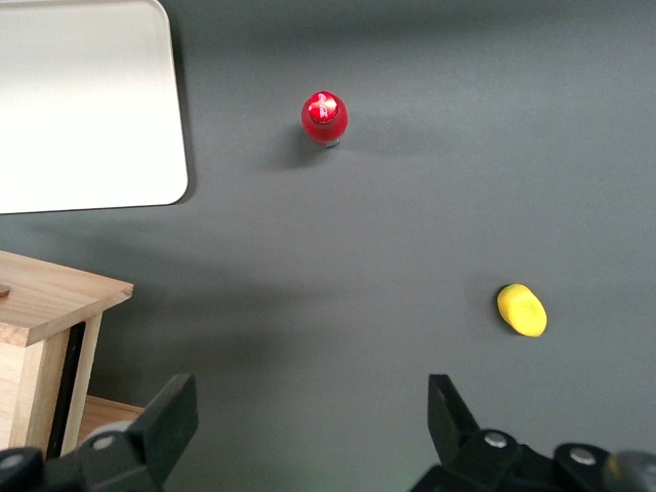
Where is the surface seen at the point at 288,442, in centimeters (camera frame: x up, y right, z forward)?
(-31.4, -7.1, 62.9)

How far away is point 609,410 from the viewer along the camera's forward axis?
0.633 meters

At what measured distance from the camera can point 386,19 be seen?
528mm

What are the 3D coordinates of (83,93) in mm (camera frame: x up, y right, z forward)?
(209, -341, 535)

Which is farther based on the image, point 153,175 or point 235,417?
point 235,417

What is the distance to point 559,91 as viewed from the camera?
548 mm

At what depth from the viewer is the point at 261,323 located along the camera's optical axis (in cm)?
59.5

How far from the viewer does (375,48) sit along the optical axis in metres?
0.534

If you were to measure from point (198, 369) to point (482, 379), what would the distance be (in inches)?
17.43

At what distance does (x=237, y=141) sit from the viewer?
55.1 centimetres

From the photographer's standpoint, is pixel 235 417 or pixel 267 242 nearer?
pixel 267 242

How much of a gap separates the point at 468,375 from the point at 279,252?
13.86 inches

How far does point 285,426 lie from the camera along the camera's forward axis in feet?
2.050

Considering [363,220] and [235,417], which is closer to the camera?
[363,220]

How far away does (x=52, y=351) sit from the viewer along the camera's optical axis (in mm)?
346

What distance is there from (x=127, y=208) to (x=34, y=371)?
28.3 cm

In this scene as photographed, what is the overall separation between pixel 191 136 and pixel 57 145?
18.6cm

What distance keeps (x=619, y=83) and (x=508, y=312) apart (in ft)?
1.168

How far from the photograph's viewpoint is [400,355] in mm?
608

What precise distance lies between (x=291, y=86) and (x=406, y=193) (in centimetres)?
21.8

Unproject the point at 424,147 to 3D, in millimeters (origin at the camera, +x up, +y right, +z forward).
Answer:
(140, 130, 557)
